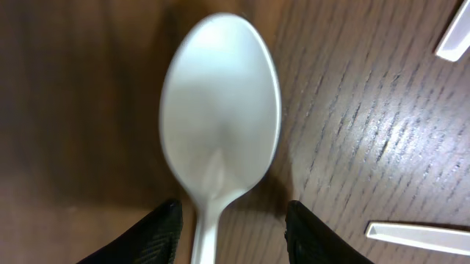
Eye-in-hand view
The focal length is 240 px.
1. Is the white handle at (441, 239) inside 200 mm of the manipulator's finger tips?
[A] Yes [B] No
[A] Yes
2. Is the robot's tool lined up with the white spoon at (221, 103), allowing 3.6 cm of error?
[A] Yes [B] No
[B] No
